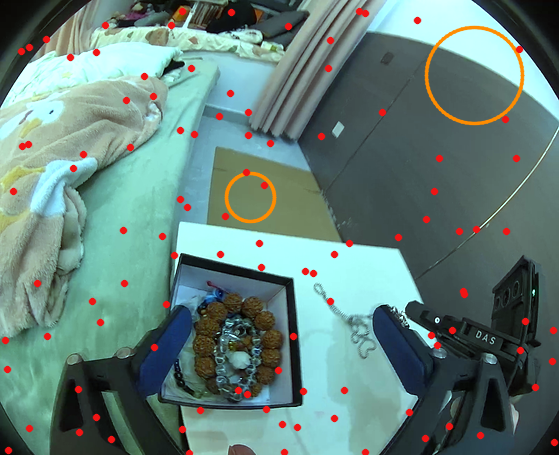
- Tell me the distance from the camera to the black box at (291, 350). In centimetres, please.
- 16.2 centimetres
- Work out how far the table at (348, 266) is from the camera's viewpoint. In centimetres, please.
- 33.7 centimetres
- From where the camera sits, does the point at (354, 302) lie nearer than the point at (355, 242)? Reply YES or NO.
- YES
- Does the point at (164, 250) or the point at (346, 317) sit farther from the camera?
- the point at (346, 317)
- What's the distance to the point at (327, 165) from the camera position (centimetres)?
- 128.3 centimetres
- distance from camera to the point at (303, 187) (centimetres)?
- 127.0 centimetres
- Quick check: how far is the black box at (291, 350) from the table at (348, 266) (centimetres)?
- 20.9 centimetres
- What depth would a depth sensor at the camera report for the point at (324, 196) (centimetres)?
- 128.3 centimetres
